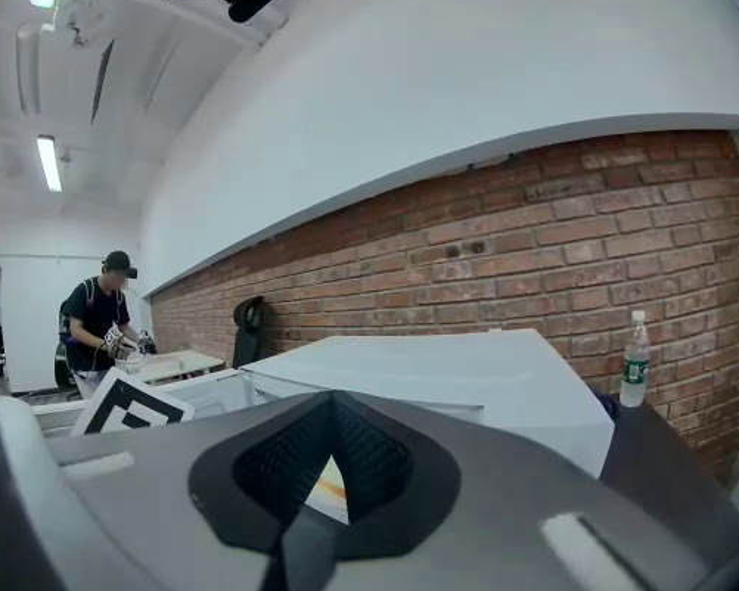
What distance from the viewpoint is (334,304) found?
2.788ft

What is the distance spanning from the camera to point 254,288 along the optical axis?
1.11 meters

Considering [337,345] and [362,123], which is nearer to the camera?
[337,345]

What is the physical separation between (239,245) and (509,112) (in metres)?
1.19

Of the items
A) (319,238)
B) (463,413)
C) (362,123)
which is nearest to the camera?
(463,413)

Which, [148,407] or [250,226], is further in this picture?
[250,226]

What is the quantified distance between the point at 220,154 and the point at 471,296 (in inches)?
60.41

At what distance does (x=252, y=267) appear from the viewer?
110.3 cm

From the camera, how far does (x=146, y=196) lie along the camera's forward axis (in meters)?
2.49

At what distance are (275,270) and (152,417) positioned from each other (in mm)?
890

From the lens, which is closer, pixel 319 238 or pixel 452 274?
pixel 452 274

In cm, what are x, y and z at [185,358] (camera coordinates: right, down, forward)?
(-145.0, 53.5, 138.7)

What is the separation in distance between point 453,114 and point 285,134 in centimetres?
66.0

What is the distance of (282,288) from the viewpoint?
99.3 cm

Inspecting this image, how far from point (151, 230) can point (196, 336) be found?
6.789 ft

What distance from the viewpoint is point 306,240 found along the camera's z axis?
898 millimetres

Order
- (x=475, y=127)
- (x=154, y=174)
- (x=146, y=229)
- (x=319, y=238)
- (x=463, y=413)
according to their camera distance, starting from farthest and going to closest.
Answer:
1. (x=146, y=229)
2. (x=154, y=174)
3. (x=319, y=238)
4. (x=475, y=127)
5. (x=463, y=413)

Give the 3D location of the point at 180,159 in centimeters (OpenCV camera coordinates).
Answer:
(-180.4, -132.9, 147.1)

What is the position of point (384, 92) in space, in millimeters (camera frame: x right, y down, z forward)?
(66, -620, 534)

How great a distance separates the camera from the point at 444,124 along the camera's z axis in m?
0.47

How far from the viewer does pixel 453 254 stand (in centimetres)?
63.2

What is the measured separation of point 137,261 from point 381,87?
484.6 centimetres

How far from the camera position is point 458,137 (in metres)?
0.47
